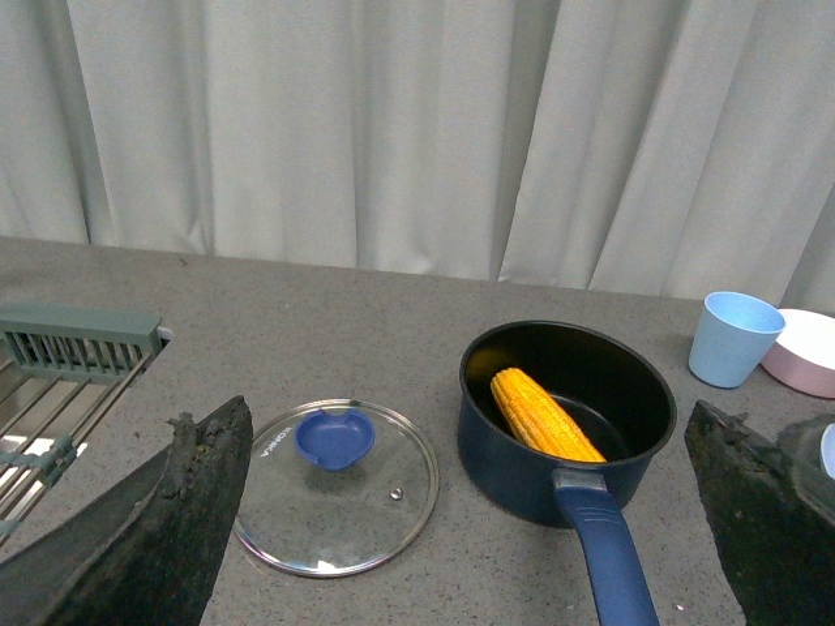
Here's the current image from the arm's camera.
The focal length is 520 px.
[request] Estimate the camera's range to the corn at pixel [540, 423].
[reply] 409 millimetres
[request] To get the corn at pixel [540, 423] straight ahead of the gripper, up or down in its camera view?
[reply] down
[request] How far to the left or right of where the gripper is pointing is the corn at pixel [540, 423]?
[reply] right by 88 millimetres
